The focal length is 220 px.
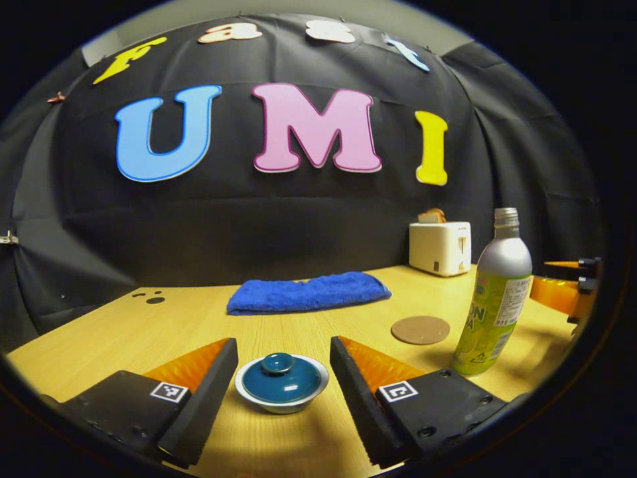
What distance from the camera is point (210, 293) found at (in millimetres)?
500

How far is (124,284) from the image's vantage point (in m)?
0.452

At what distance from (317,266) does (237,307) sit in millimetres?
279

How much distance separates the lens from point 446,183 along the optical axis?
65.4 centimetres

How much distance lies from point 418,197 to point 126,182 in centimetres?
87.5

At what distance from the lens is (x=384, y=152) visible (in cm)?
57.2

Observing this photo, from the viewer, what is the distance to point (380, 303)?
1.321ft

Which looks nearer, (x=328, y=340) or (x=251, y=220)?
(x=328, y=340)

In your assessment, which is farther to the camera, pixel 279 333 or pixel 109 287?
pixel 109 287

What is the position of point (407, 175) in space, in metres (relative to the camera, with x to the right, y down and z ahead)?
(0.289, -0.224, 0.606)

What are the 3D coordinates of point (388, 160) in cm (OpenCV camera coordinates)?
(21.9, -26.6, 58.0)

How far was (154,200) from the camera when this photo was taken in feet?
1.404

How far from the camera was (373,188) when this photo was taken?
58.9 cm

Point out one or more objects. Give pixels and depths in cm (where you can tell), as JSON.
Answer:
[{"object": "water bottle", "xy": [494, 294]}, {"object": "round coaster", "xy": [420, 330], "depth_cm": 26.5}, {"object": "lidded teacup", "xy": [282, 383], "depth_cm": 11.8}]

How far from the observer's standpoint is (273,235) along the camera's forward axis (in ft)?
1.792

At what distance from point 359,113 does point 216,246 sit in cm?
60.7

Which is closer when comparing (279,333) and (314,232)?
(279,333)

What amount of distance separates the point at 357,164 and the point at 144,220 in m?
0.617
